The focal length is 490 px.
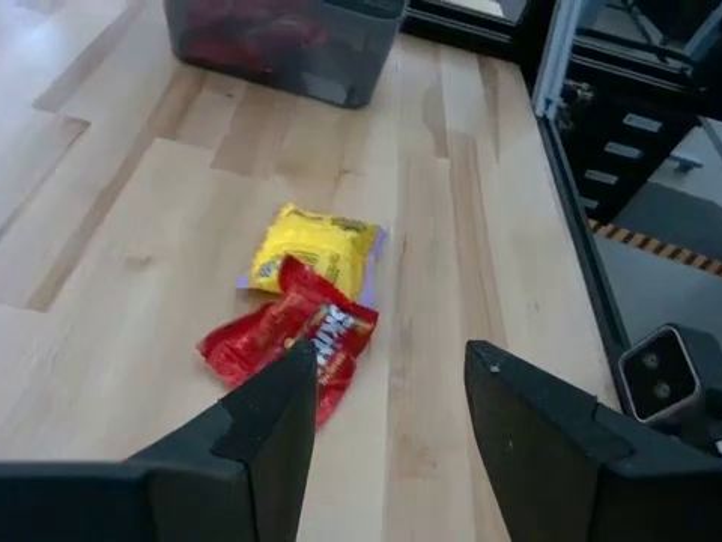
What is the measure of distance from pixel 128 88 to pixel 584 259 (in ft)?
1.209

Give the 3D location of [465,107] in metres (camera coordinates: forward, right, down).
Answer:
(0.473, 0.101, -0.157)

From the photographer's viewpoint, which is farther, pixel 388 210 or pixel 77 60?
pixel 77 60

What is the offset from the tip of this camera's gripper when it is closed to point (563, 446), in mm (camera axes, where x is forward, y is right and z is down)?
(-43, 20, 4)

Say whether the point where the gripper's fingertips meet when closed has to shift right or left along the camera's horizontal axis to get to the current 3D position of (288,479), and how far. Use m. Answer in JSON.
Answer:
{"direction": "left", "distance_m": 0.019}

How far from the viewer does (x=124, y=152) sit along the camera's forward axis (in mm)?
322

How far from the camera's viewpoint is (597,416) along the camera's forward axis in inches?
2.76

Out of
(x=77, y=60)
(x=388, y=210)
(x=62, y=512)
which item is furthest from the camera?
(x=77, y=60)

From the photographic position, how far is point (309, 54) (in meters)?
0.391

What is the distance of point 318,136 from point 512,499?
34.1 centimetres

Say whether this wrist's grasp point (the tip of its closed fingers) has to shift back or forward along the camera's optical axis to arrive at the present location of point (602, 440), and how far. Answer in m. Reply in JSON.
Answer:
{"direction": "back", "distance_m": 0.046}

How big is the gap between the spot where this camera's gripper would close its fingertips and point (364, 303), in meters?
0.167

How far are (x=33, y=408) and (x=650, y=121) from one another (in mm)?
674

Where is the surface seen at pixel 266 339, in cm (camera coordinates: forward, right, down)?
(24.4, -4.7, 3.4)

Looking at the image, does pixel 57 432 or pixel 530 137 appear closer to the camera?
pixel 57 432

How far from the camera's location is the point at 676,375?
25.1 centimetres

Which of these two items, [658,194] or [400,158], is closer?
[400,158]

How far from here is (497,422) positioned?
0.088 meters

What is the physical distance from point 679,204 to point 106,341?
248.6 centimetres

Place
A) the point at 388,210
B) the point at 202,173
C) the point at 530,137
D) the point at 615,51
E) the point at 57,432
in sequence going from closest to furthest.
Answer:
the point at 57,432
the point at 202,173
the point at 388,210
the point at 530,137
the point at 615,51

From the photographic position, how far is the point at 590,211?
0.701m

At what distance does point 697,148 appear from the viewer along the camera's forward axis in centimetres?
258.0

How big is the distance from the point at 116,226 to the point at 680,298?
1.964 m

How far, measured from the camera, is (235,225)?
305 mm

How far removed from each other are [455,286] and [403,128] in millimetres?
171

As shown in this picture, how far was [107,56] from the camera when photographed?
1.273ft

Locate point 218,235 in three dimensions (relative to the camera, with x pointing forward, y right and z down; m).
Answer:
(0.296, -0.087, -0.022)
